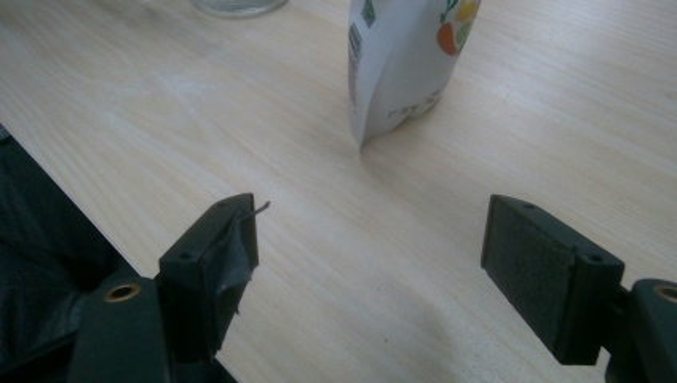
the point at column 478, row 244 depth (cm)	15
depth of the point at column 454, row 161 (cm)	17
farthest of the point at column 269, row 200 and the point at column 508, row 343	point at column 269, row 200
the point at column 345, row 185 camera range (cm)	16
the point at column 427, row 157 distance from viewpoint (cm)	17
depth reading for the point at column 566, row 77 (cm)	21
